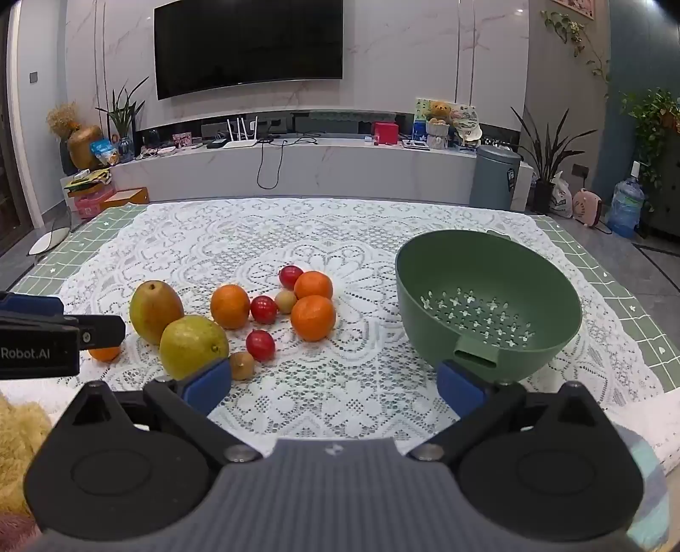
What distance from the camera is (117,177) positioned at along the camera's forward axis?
5.858 feet

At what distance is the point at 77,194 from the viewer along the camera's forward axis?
65.58 inches

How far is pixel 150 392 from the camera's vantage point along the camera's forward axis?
0.248 feet

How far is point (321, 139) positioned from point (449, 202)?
0.859 metres

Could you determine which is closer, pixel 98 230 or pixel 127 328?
pixel 127 328

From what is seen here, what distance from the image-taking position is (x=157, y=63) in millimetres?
1470

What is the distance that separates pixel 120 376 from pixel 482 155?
5.736 feet

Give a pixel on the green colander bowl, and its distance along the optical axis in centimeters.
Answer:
(489,297), 37.0 centimeters

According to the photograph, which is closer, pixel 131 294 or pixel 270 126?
pixel 131 294

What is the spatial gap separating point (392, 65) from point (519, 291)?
1815mm

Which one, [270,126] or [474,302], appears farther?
[270,126]

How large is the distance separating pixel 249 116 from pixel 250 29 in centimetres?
59.5

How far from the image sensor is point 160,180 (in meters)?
1.803

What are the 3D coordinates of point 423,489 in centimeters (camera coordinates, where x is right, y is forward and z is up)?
(1.5, 4.5, -3.5)

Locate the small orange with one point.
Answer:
(104,353)

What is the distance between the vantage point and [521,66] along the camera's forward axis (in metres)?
1.427

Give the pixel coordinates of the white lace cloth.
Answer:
(340,238)

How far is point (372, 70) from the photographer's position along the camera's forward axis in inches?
62.62

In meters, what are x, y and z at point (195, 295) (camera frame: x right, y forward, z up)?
(-0.182, 0.390, -0.013)

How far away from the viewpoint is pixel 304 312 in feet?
1.024
